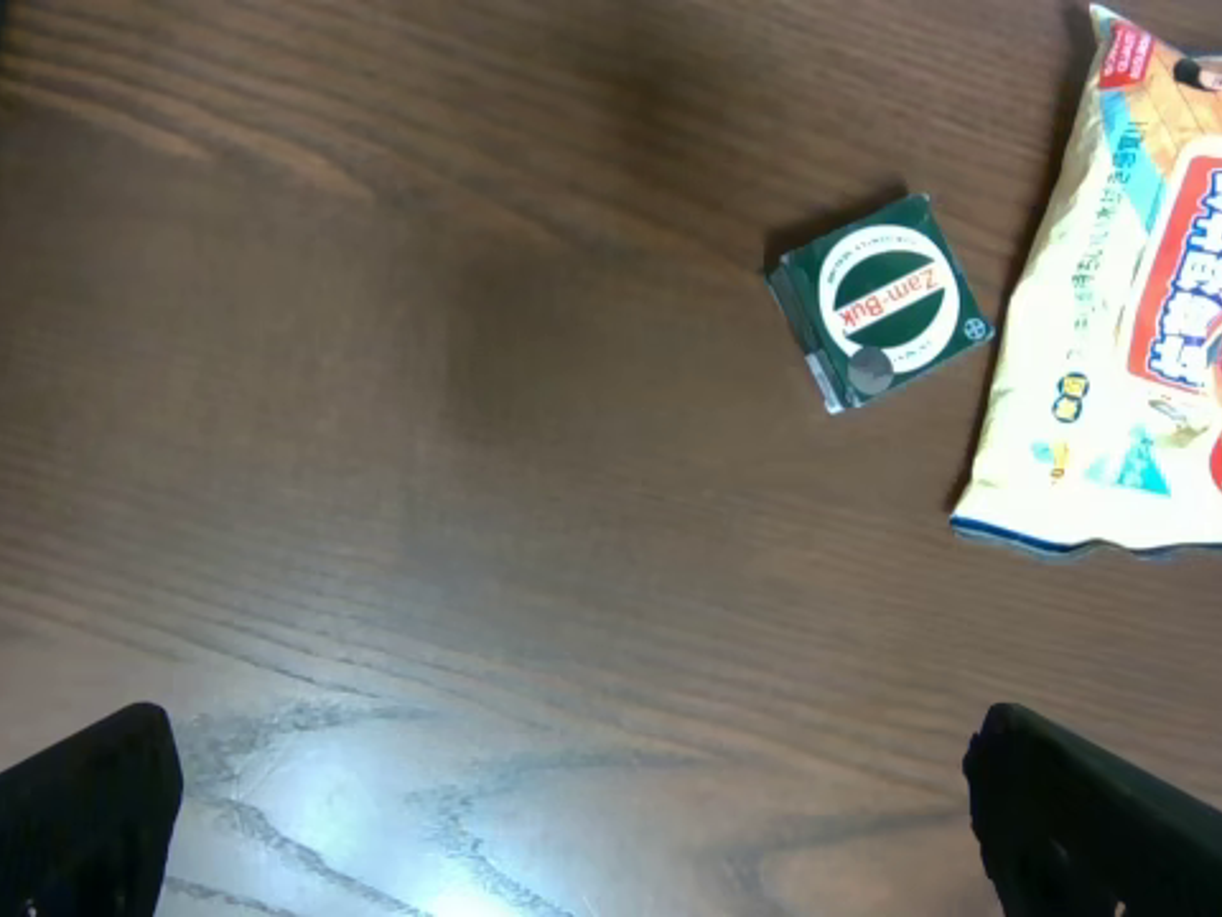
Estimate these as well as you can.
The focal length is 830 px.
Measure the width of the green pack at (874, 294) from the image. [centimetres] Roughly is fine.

Approximately 6 centimetres.

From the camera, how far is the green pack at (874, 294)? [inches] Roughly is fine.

It's about 12 inches away.

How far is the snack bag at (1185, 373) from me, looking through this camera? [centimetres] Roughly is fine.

Around 29 centimetres.

